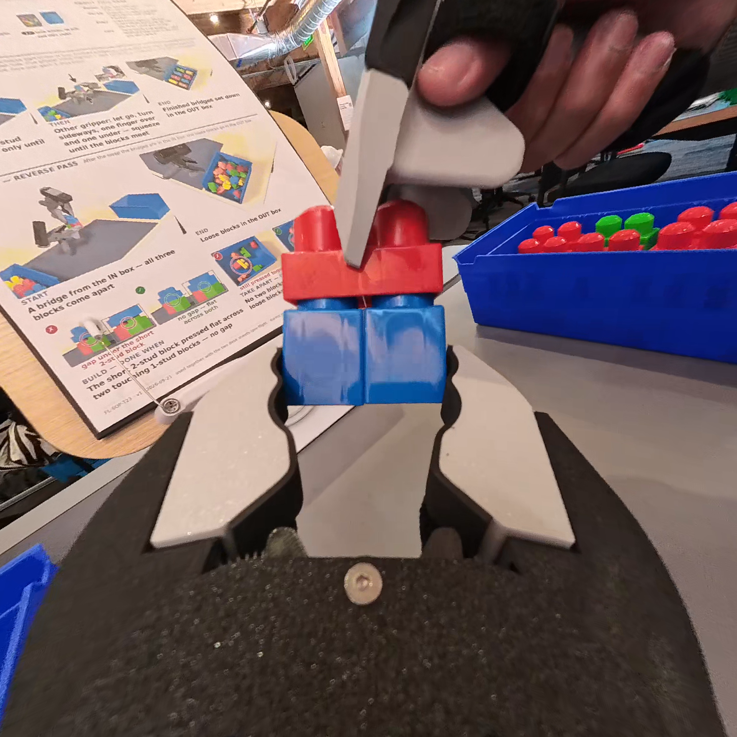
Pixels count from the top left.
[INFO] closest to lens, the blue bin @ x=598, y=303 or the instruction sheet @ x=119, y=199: The instruction sheet.
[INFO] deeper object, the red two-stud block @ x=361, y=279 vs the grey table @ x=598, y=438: The grey table.
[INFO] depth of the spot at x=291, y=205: 13 inches.
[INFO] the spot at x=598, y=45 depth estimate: 4 inches.
